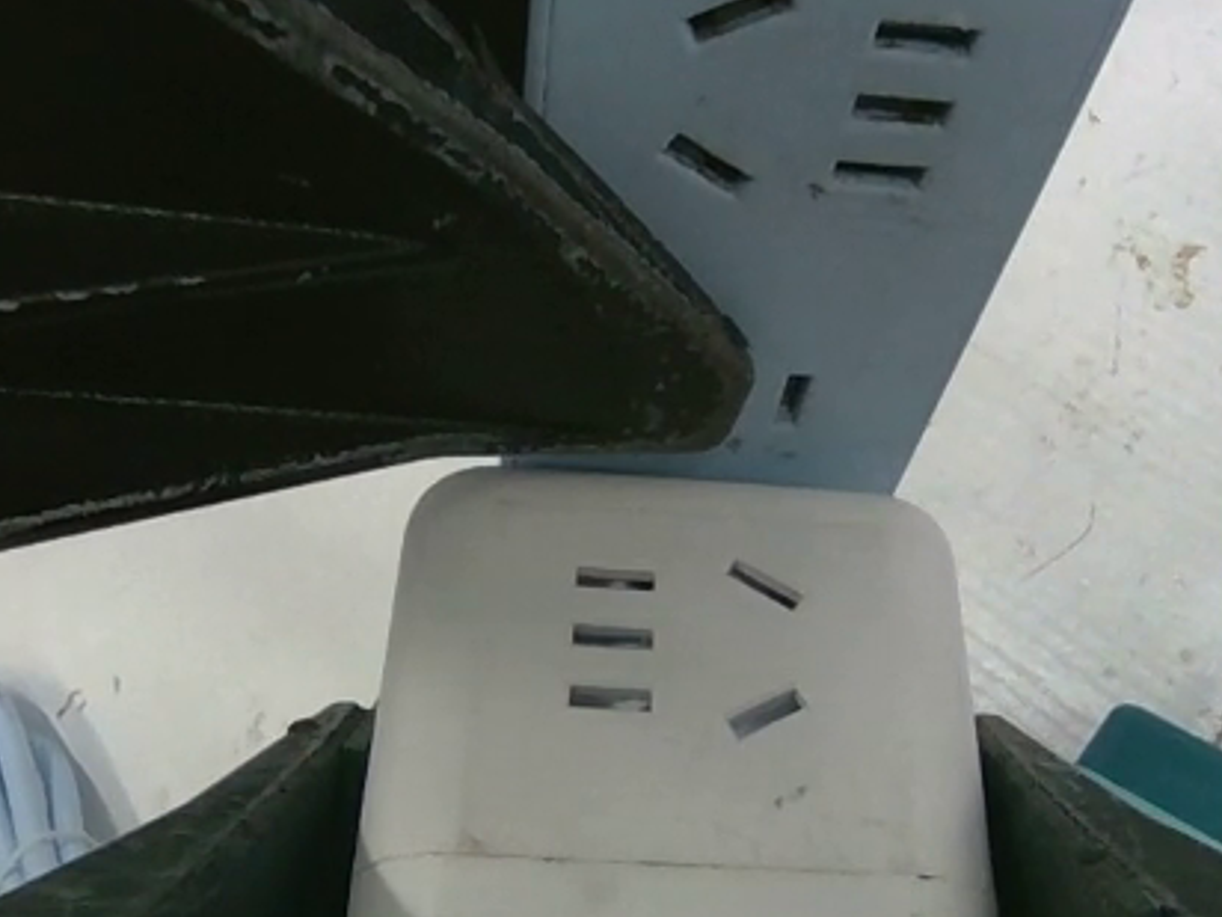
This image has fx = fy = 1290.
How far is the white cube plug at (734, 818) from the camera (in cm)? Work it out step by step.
Physical size ≈ 5.3 cm
Opposite edges: (365, 806), (982, 827)
Size in the image = √((982 - 365)² + (827 - 806)²) = 617 px
Distance = focal length × physical size / size in the image = 1290 × 5.3 / 617 = 11.1 cm
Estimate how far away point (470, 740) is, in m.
0.11
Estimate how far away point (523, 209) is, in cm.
9.5
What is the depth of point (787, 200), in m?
0.11
